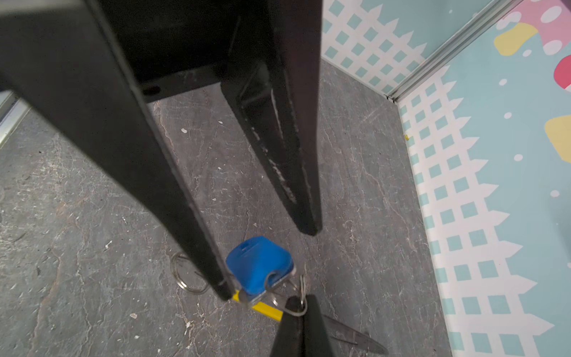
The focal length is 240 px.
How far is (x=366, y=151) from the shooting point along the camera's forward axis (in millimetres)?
566

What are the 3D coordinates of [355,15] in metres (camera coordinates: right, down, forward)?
(0.184, -0.395, 0.611)

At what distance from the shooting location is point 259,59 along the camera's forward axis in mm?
83

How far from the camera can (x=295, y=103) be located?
0.246 feet

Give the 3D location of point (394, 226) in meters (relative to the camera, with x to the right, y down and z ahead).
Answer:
(0.238, 0.098, 0.507)

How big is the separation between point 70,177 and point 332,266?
0.359 meters

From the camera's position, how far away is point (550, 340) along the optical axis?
1.190 feet

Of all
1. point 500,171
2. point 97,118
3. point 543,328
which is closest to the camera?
point 97,118

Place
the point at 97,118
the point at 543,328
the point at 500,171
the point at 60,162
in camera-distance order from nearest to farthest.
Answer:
the point at 97,118 < the point at 60,162 < the point at 543,328 < the point at 500,171

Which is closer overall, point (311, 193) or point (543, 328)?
point (311, 193)

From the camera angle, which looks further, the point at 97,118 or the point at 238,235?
the point at 238,235

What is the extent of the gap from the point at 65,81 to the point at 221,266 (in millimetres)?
53

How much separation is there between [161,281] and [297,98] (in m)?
0.284

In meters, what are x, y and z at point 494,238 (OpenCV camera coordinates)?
(0.429, 0.115, 0.464)

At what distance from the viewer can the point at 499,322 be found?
1.395 feet

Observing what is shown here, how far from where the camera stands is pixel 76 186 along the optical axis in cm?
28.2

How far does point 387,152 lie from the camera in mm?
608

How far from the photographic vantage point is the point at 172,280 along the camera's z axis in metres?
0.287

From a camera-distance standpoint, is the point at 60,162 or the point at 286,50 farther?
the point at 60,162

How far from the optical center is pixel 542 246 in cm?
39.7

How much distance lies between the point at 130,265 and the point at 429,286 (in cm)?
53.0

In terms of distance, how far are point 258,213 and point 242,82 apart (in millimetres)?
283

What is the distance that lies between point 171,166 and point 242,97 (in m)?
0.058
